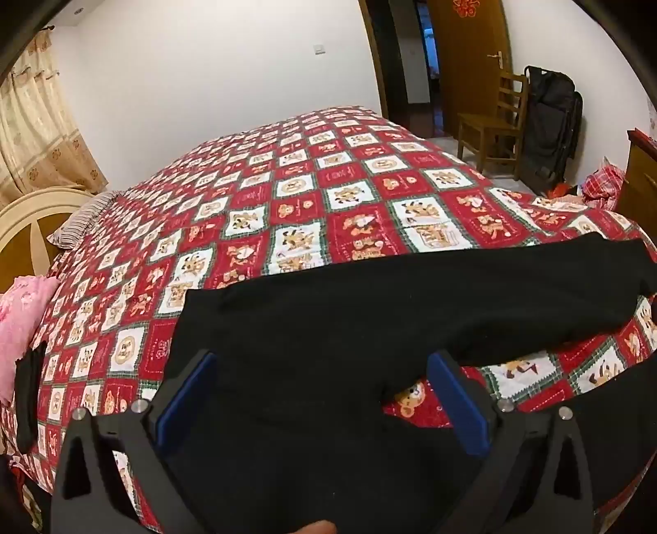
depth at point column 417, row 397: 182 millimeters
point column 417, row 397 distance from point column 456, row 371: 116 millimeters
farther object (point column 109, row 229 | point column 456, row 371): Point column 109, row 229
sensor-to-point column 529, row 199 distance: 400 millimeters
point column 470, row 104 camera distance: 1518 millimeters
